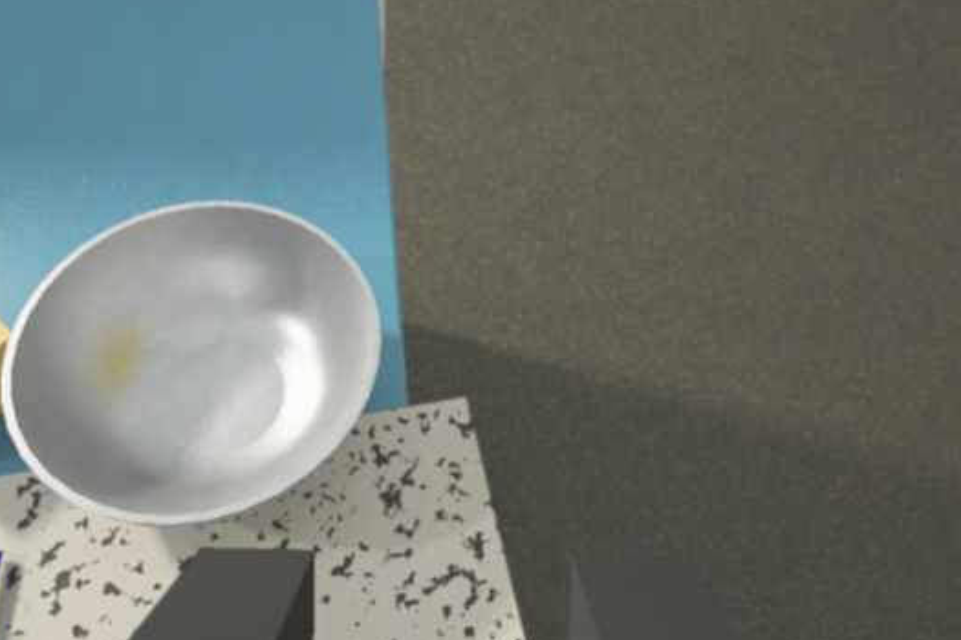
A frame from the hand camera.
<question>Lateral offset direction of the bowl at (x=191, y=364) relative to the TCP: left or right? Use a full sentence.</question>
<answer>In the photo, the bowl is found to the left of the gripper.</answer>
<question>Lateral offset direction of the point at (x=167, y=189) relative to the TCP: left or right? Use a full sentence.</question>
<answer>In the photo, the point at (x=167, y=189) is found to the left of the gripper.</answer>
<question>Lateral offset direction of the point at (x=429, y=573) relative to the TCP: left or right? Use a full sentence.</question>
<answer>In the photo, the point at (x=429, y=573) is found to the left of the gripper.</answer>
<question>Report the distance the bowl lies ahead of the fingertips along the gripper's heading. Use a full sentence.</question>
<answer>The forward distance from the fingertips along the approach axis to the bowl is 284 millimeters.</answer>
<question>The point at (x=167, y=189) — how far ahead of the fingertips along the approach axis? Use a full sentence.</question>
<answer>In the pointing direction, the distance still to close between the jaws and the point at (x=167, y=189) is 357 millimeters.</answer>
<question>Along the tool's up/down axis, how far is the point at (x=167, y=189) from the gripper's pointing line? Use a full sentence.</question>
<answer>In the gripper frame, the vertical correction needed to align with the point at (x=167, y=189) is 66 millimeters up.</answer>
